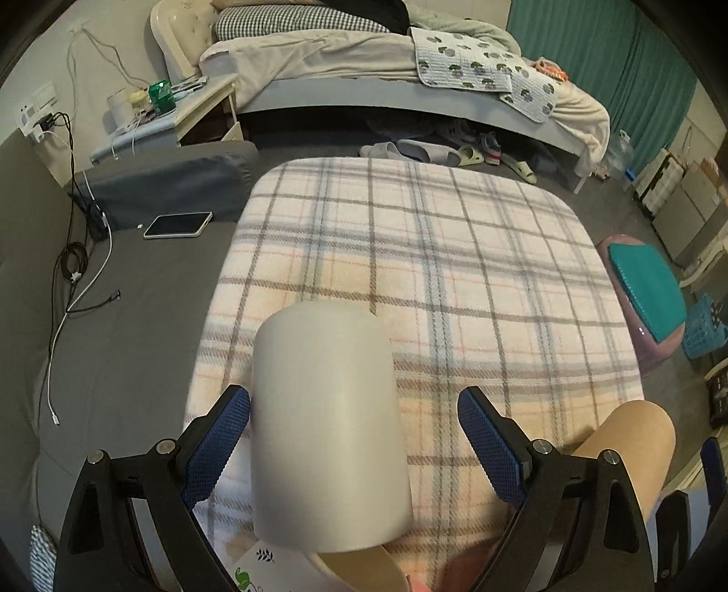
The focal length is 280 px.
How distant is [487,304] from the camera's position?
195 mm

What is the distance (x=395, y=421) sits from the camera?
0.356 ft

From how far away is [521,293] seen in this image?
0.201 metres

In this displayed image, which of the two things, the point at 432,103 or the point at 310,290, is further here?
the point at 432,103

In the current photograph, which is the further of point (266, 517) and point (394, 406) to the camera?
point (394, 406)

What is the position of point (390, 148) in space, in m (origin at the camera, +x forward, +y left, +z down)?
(1.084, -0.163, -0.726)

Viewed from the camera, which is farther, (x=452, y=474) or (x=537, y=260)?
(x=537, y=260)

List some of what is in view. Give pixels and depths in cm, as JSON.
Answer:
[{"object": "plaid tabletop", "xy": [455, 273], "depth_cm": 20.6}]

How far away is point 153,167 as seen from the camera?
16.11 inches

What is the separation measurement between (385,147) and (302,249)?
1101mm

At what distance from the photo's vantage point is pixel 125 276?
1.426 ft

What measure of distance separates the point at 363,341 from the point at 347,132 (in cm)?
145.0

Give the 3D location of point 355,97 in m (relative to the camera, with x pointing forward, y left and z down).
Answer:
(0.874, -0.007, -0.854)

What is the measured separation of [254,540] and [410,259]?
0.732 feet

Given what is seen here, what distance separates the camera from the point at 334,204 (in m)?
0.241

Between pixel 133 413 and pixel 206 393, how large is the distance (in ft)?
1.036

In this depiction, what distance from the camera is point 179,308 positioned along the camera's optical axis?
0.407 metres

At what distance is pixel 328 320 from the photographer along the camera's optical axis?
11.4 cm
